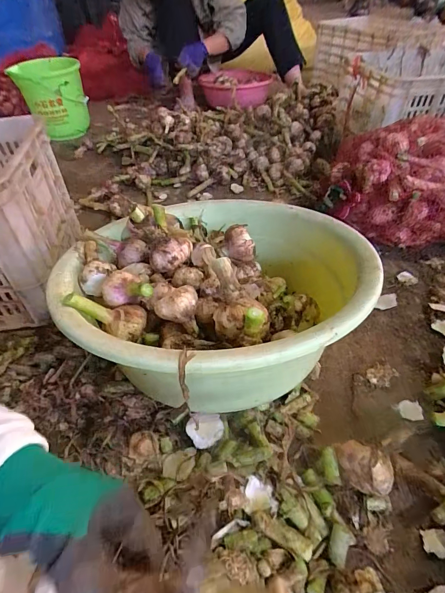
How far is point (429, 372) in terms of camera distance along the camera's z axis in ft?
1.785

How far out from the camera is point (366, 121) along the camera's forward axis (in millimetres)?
954

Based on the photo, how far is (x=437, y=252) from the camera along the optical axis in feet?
2.503

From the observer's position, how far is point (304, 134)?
120.8 cm

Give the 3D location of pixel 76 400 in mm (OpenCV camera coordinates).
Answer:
(-223, 159, 503)

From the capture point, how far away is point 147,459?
450 millimetres

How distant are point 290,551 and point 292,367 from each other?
19.4 centimetres

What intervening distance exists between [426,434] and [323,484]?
184 millimetres

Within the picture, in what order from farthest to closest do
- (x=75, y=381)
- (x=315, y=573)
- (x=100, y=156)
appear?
(x=100, y=156), (x=75, y=381), (x=315, y=573)

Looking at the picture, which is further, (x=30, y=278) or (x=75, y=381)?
(x=30, y=278)

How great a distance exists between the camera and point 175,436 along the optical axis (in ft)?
1.540

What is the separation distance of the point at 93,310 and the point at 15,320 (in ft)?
1.107

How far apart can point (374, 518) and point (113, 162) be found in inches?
50.72

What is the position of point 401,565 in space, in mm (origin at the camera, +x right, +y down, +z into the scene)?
(202, 304, 372)

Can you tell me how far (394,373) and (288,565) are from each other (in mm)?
330

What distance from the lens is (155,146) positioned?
112.0cm

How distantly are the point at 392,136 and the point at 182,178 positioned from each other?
2.059ft

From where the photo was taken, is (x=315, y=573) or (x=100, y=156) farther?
(x=100, y=156)

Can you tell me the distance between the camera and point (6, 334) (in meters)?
0.638

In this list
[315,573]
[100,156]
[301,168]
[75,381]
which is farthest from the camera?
[100,156]

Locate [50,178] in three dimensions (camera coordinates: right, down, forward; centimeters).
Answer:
(-37.3, -25.5, 71.4)

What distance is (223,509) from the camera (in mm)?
390
